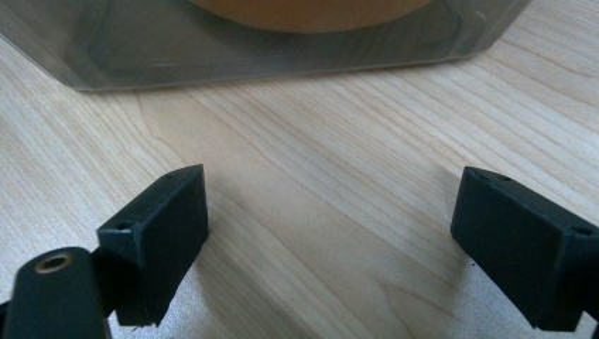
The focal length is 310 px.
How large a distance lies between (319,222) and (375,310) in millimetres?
31

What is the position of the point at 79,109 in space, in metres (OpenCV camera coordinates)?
(-0.090, -0.024, 0.125)

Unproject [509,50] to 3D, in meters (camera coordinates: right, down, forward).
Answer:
(0.096, -0.054, 0.139)

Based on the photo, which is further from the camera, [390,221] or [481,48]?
[481,48]

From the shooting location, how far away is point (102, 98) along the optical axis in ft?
0.417

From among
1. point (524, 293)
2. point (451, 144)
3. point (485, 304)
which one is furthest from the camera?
point (451, 144)

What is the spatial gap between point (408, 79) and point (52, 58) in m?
0.134

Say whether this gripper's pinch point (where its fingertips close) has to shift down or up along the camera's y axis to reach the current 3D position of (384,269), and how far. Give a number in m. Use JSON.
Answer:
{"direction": "down", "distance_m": 0.024}

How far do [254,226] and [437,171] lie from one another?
67mm

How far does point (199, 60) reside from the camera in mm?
112

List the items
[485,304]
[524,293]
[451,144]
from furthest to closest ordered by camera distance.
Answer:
[451,144]
[485,304]
[524,293]

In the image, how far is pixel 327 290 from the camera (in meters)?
0.092

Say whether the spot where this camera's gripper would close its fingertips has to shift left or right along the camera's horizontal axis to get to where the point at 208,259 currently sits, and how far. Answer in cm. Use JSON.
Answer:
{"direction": "left", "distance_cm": 3.7}

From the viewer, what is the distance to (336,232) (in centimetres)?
10.0

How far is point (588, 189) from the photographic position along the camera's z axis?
10.6 centimetres

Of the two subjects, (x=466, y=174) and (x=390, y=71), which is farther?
(x=390, y=71)

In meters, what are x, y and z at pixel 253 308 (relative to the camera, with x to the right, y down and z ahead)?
(-0.013, 0.041, 0.090)

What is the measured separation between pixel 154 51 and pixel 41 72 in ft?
0.231

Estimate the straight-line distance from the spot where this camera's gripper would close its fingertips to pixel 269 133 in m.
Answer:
0.029

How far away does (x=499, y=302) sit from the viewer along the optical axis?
0.296 feet

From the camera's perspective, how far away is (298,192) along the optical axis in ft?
0.351

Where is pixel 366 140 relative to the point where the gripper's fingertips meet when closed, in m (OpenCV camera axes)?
(0.017, -0.017, 0.004)

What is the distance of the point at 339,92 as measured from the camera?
0.128 metres

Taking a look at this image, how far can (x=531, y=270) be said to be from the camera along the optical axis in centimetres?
6.5

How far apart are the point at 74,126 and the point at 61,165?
0.018m

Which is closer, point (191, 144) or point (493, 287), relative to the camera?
point (493, 287)

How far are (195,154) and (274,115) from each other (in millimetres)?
34
